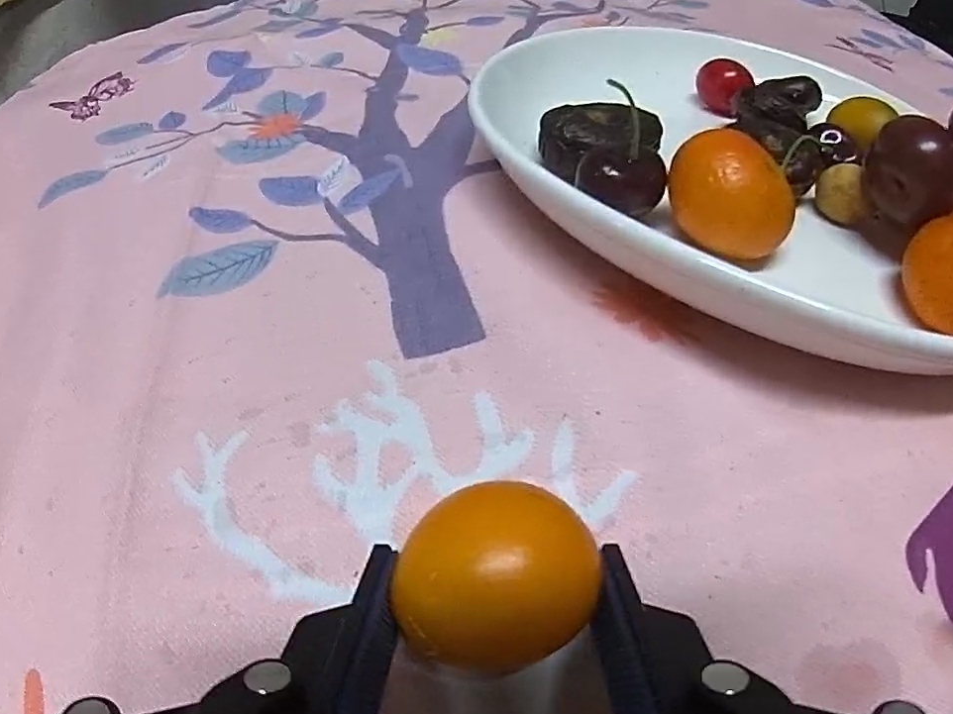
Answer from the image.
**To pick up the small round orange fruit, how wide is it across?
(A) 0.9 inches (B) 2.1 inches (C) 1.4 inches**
(C)

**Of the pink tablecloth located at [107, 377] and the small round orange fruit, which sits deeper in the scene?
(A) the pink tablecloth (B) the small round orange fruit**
(A)

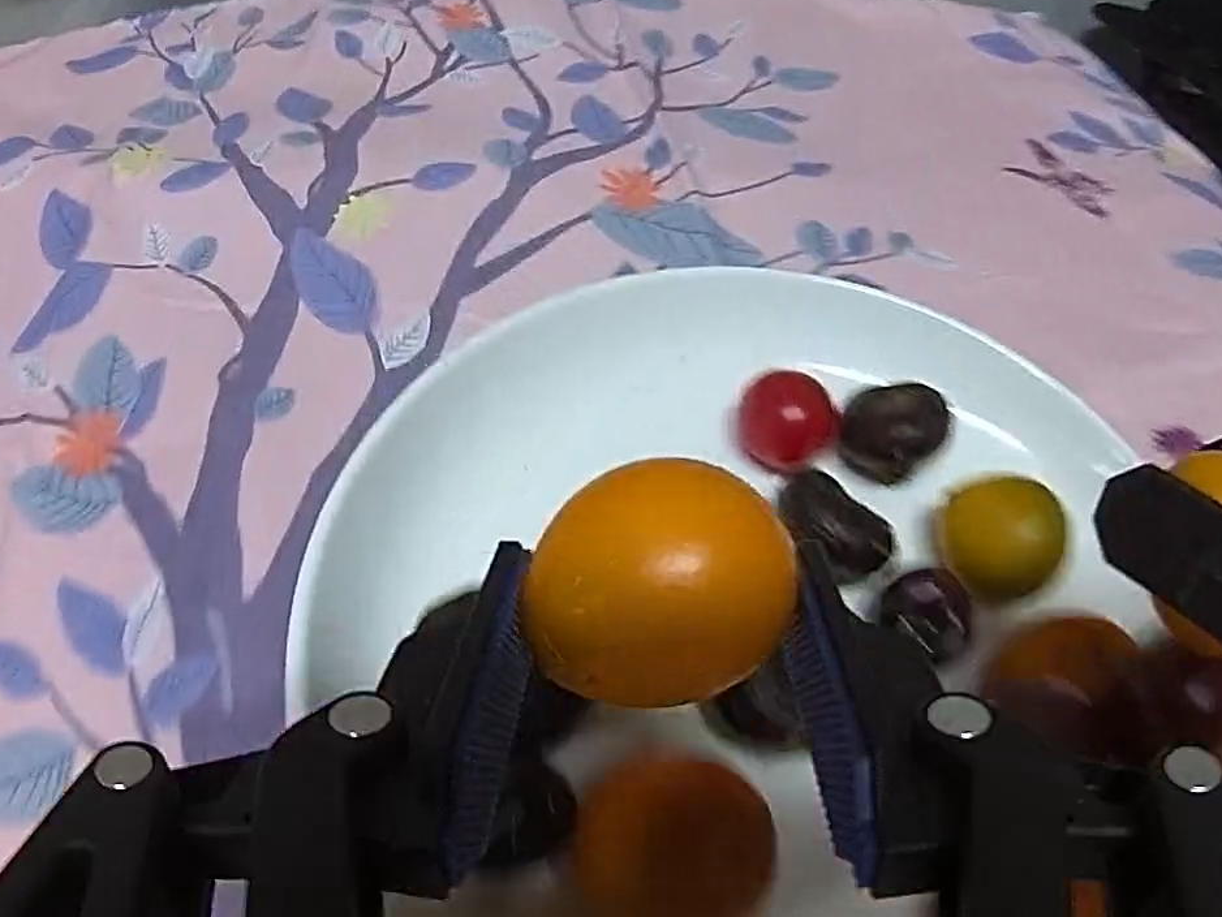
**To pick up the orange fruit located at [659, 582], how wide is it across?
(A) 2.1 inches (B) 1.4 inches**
(B)

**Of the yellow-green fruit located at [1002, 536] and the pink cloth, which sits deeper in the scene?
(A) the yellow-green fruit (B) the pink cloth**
(B)

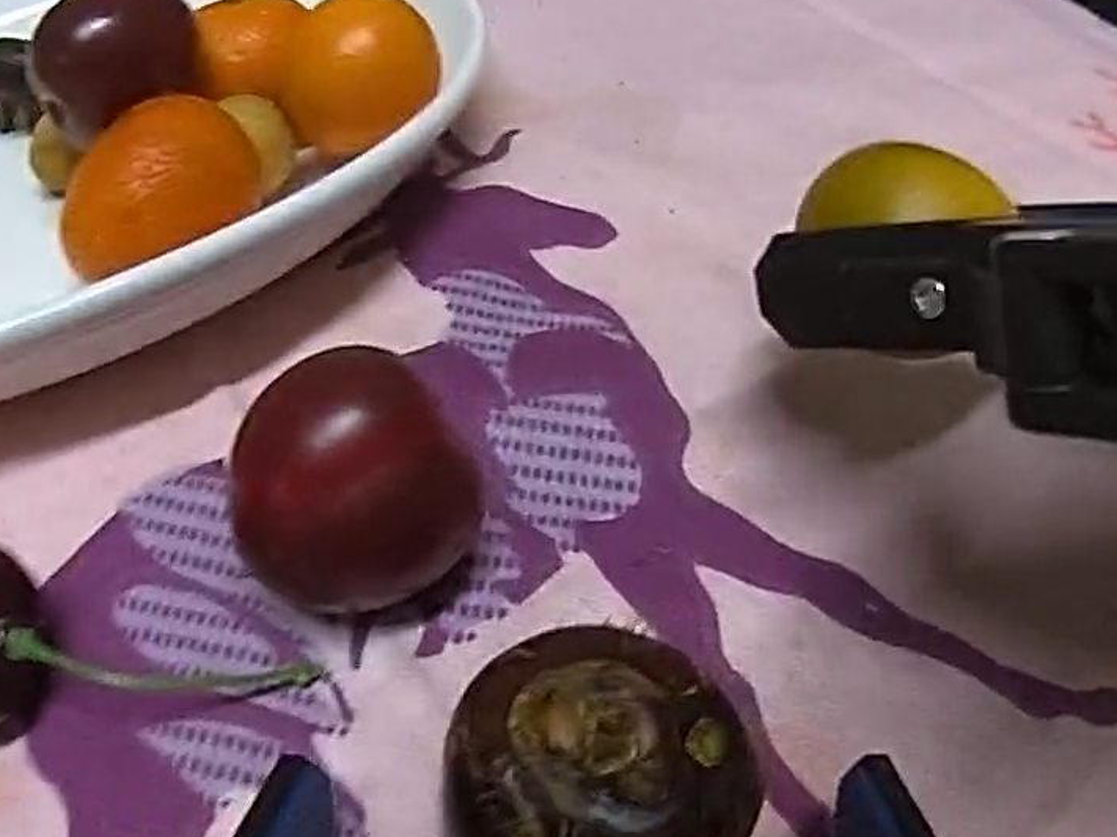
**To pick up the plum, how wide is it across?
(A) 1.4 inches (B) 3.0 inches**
(A)

